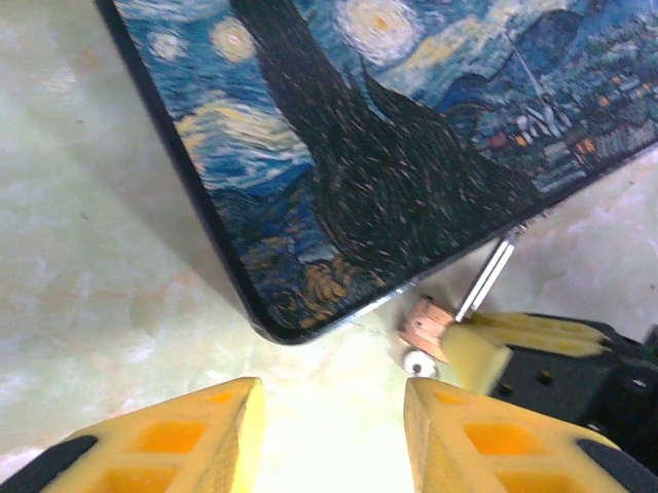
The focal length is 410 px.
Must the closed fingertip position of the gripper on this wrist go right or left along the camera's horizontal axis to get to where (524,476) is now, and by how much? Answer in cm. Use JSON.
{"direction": "right", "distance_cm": 2.7}

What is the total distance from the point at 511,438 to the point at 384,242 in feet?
0.244

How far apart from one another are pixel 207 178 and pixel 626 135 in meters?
0.169

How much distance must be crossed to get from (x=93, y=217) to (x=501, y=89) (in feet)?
0.625

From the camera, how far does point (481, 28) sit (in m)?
0.159

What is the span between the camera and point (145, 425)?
6.8cm

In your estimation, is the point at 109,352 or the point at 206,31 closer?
the point at 206,31

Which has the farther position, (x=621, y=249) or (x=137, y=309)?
(x=621, y=249)

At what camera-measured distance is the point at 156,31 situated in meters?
0.129

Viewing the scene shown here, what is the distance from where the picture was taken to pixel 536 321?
0.197 meters

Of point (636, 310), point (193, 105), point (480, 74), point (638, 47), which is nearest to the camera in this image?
point (193, 105)

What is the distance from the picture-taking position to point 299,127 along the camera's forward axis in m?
0.134

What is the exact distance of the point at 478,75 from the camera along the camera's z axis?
15.5cm

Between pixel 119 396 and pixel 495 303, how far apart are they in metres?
0.203

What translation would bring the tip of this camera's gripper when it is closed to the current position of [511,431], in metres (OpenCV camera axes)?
(0.031, 0.002, -0.026)

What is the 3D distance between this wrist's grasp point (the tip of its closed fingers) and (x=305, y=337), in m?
0.030

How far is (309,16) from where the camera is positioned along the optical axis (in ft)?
0.466

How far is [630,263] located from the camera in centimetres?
26.4

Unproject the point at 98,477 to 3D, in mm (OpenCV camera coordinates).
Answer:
(-32, 32, 56)

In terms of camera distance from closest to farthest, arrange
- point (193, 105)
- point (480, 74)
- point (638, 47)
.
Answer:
point (193, 105) < point (480, 74) < point (638, 47)

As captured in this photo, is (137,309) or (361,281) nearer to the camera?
(361,281)

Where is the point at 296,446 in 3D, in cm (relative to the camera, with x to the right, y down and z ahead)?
(-1.6, 9.8, 19.8)

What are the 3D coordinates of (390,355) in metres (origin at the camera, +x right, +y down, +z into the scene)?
(0.033, 0.059, 0.216)

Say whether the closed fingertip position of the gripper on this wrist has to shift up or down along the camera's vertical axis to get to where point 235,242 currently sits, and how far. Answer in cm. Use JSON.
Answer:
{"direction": "up", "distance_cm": 3.1}

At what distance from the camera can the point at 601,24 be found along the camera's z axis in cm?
17.4

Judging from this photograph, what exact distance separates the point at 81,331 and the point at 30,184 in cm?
7.4

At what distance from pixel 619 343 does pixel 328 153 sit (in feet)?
0.486
